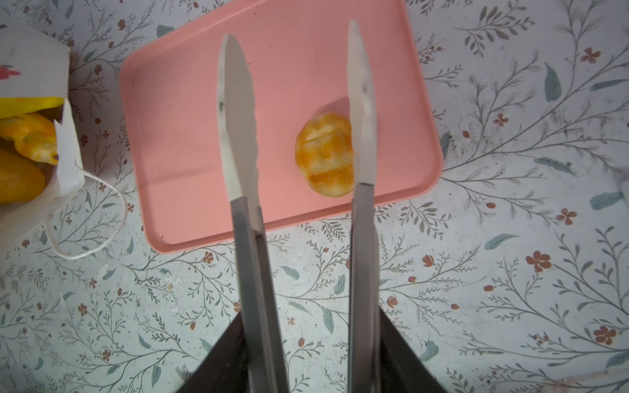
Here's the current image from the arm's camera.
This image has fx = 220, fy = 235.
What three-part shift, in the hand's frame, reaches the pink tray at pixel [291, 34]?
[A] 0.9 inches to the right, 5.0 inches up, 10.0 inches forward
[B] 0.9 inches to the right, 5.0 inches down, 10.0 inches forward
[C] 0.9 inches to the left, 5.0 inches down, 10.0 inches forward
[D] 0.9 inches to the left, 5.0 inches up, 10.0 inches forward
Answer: [D] 0.9 inches to the left, 5.0 inches up, 10.0 inches forward
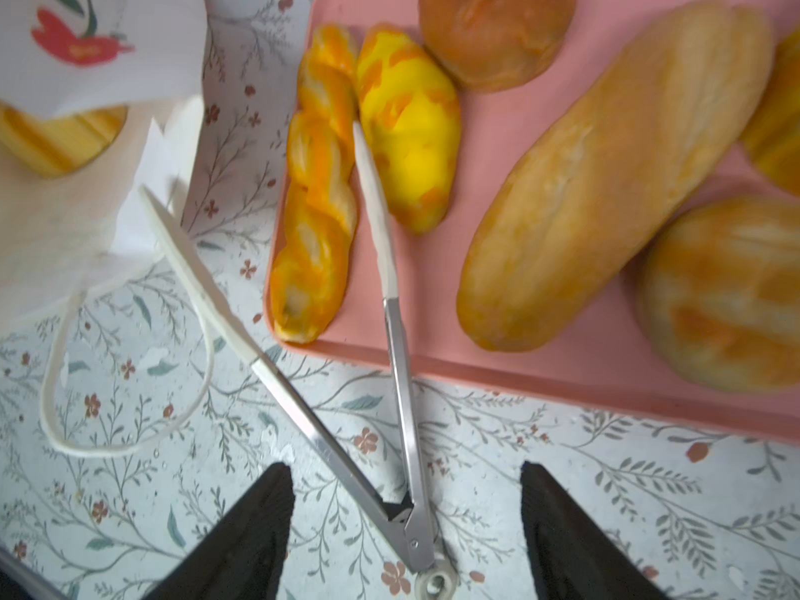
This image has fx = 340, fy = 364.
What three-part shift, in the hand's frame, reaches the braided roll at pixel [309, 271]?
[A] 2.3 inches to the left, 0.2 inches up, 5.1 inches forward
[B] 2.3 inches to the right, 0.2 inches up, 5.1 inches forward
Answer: [A] 2.3 inches to the left, 0.2 inches up, 5.1 inches forward
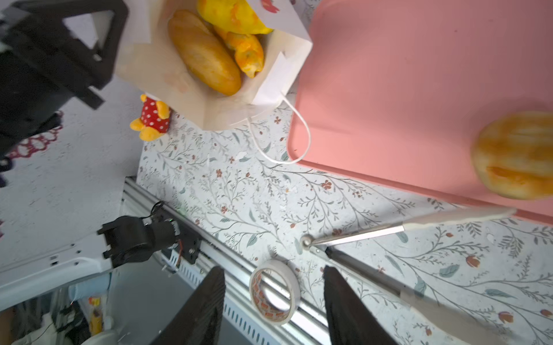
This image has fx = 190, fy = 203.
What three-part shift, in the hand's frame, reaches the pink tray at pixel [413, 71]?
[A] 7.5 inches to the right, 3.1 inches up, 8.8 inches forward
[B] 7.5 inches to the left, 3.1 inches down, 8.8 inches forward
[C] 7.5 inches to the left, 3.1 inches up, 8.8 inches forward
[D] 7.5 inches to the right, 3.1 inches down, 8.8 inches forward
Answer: [A] 7.5 inches to the right, 3.1 inches up, 8.8 inches forward
